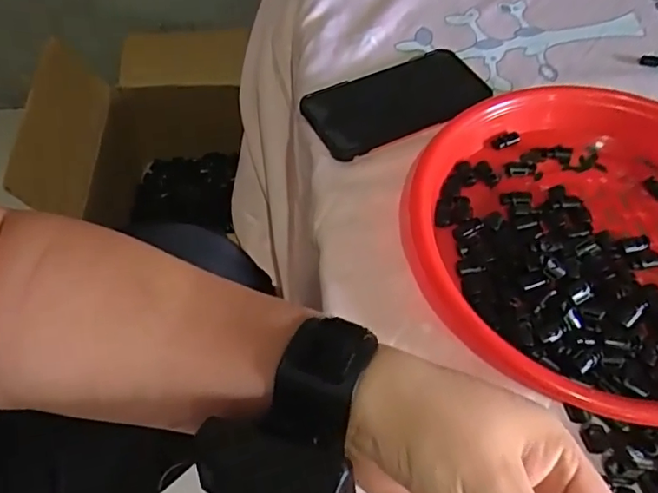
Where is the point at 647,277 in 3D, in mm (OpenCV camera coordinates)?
(208, 20, 367)

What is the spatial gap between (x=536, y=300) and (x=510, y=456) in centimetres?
15.5

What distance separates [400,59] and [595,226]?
0.219m

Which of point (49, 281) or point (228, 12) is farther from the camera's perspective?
point (228, 12)

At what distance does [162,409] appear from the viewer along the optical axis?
261mm

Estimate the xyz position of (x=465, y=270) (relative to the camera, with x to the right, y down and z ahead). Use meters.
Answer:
(0.090, 0.016, 0.368)

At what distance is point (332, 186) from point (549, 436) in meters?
0.243

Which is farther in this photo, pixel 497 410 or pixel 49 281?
pixel 49 281

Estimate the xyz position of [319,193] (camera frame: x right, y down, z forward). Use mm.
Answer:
(-7, -40, 420)

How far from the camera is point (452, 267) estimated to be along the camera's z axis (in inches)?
14.75

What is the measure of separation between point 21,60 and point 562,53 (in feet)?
2.929

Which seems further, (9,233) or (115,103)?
(115,103)

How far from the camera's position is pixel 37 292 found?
252mm

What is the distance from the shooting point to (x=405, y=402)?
224 millimetres

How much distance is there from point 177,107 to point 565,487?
832mm

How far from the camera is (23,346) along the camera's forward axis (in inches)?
9.67

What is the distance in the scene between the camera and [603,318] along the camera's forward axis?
342 millimetres

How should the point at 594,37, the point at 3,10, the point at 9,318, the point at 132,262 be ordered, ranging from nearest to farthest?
the point at 9,318
the point at 132,262
the point at 594,37
the point at 3,10

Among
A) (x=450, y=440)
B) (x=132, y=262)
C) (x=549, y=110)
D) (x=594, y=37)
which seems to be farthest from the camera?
(x=594, y=37)

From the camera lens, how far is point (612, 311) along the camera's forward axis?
34.3 centimetres

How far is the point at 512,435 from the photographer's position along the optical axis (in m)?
0.221

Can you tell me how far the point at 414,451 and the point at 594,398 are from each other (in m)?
0.143

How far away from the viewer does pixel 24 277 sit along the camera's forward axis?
0.848 ft
